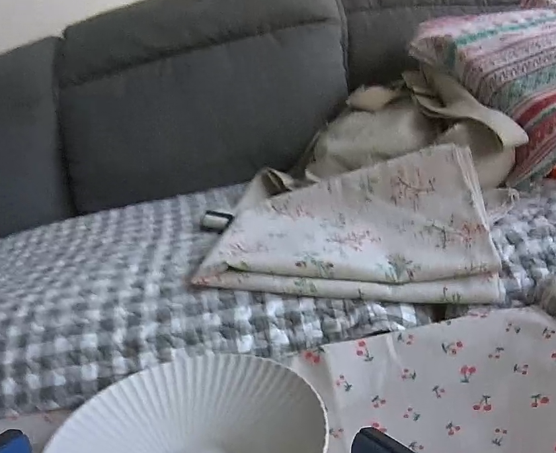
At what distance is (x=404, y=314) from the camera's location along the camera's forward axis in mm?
435

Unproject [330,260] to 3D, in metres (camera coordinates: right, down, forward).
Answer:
(0.051, 0.032, 0.476)

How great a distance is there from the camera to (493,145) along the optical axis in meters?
0.56

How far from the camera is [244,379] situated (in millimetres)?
385

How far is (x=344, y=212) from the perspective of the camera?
0.60 metres

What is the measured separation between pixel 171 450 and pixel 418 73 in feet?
2.29

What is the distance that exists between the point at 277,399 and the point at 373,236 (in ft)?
0.81

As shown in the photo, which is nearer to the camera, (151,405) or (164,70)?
(151,405)

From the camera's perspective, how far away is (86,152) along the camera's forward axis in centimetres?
93.0

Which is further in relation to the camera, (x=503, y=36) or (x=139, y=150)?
(x=139, y=150)

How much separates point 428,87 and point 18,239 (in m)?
0.78

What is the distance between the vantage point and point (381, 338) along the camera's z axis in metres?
0.41

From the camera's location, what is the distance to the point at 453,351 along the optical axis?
385 millimetres

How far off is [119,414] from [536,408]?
13.02 inches

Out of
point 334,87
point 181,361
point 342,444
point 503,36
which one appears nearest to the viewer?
point 342,444

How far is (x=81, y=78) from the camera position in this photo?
3.126 feet

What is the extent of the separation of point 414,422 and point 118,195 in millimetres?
742

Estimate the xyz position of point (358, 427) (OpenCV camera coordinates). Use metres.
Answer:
(0.065, 0.148, 0.350)

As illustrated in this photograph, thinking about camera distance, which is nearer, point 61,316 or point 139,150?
point 61,316

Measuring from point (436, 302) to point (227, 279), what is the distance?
0.667ft

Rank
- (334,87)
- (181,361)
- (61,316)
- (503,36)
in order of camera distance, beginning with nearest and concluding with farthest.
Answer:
(181,361)
(61,316)
(503,36)
(334,87)

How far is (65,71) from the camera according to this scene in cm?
96.7

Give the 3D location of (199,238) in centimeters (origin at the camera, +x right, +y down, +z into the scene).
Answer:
(-10.6, 1.6, 66.4)
